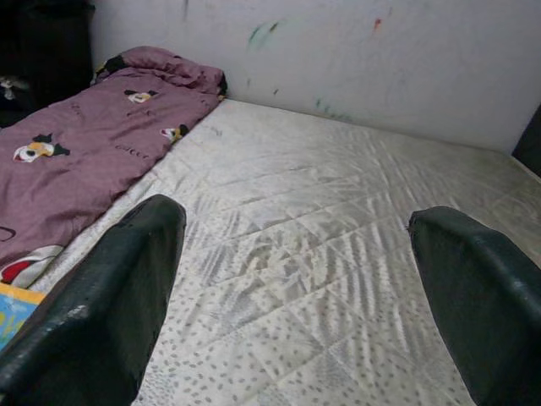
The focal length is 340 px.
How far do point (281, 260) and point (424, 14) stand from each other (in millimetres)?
1120

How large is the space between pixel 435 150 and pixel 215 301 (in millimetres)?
1127

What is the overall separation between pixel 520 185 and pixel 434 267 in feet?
4.496

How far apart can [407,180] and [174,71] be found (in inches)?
37.86

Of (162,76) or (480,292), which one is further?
(162,76)

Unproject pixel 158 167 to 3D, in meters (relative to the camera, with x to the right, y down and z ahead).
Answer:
(-0.287, -0.079, 0.884)

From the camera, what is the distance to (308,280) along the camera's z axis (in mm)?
633

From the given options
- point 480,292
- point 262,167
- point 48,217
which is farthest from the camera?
point 262,167

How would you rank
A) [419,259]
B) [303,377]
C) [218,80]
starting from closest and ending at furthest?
[419,259] → [303,377] → [218,80]

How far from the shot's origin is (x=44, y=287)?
52.8 cm

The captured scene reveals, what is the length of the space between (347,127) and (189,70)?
0.666 meters

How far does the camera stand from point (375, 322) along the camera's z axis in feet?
1.883

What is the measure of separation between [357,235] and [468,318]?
0.721 metres

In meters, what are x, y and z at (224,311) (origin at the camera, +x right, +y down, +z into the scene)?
(-0.073, 0.178, 0.545)

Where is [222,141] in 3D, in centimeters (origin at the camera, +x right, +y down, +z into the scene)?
(-14.9, -17.9, 108.3)

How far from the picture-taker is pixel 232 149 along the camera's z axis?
1.047 metres

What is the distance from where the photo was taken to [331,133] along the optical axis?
131.0 centimetres

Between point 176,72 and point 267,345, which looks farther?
point 176,72

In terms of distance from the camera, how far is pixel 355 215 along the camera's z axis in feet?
2.782

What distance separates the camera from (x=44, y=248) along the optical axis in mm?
567

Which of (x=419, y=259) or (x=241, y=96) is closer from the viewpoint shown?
(x=419, y=259)

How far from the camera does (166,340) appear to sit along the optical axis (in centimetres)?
48.7

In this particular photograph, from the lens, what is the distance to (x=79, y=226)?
25.22 inches
